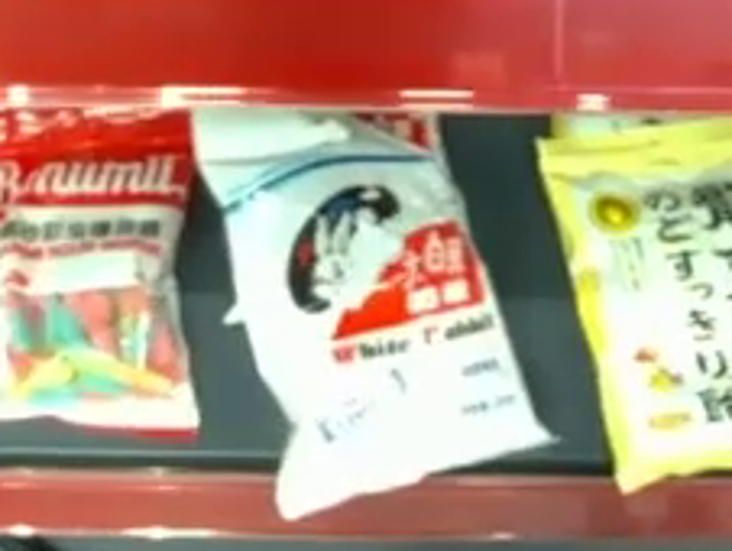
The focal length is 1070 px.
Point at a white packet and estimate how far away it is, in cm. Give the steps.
Position in the image: (370, 319)
Endpoints: (235, 318), (475, 247)
Size in the image = √((475 - 235)² + (318 - 247)²) = 250 px
Physical size ≈ 12.4 cm
Depth = focal length · physical size / size in the image = 1070 · 12.4 / 250 = 53.1 cm
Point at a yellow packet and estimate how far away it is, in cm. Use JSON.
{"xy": [723, 380], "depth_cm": 52.3}
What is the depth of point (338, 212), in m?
0.520
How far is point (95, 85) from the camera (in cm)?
19.0
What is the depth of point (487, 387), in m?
0.510
